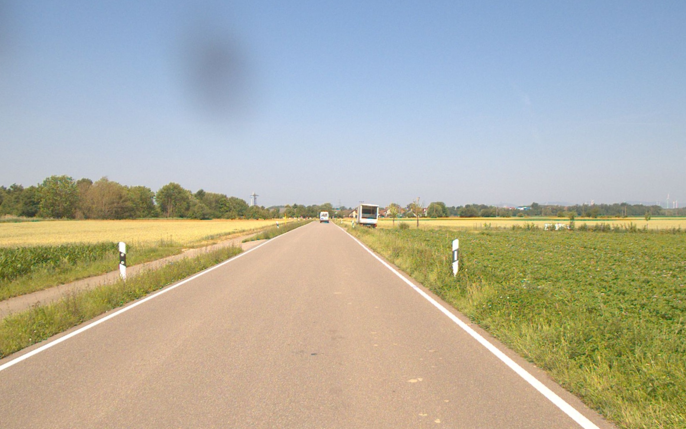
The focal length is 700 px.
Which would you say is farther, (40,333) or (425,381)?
(40,333)

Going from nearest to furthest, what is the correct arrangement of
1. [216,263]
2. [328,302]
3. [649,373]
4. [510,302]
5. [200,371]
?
[649,373] → [200,371] → [510,302] → [328,302] → [216,263]

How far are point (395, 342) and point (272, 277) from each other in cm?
938

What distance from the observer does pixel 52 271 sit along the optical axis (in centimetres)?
2270

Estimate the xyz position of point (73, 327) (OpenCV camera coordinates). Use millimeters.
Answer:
(-3994, 1589, 10379)

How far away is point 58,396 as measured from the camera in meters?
6.26

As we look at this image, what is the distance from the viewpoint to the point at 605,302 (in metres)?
12.6

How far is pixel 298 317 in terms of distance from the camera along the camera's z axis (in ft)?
34.5

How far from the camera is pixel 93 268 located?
24.1m

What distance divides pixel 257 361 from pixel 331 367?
84 centimetres

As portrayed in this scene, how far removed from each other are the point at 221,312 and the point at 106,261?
59.6 feet

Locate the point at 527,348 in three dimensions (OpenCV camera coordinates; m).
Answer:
(2.11, 1.47, 8.01)

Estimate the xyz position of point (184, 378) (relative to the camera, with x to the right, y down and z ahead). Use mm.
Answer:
(-1516, 1503, 6719)

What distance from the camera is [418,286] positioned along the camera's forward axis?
51.0ft

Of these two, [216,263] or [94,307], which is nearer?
[94,307]

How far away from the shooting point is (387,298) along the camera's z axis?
42.8 feet

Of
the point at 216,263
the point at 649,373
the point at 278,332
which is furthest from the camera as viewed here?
the point at 216,263

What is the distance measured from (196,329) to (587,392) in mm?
5456

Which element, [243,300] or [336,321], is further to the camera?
[243,300]

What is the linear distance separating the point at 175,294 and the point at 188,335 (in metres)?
5.56

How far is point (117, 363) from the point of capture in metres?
7.58

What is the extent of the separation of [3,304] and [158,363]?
34.5ft

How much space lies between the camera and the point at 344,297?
13106mm
